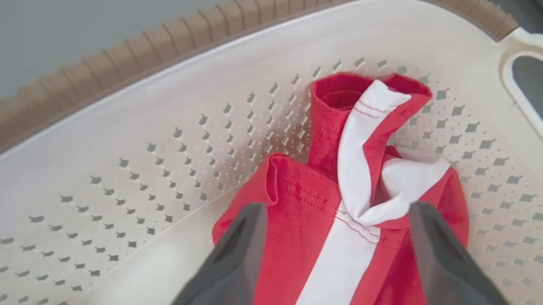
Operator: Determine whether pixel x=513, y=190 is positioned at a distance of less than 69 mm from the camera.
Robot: no
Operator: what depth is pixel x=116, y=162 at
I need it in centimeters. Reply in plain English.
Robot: Measured from the camera, pixel x=116, y=162 is 16.1 cm away.
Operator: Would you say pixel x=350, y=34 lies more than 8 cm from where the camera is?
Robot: yes
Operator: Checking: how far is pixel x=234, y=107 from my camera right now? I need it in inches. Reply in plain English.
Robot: Pixel x=234, y=107 has a depth from the camera of 6.8 in.
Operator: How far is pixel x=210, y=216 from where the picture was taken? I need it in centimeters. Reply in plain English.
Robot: The distance between the lens and pixel x=210, y=216 is 24.9 cm.
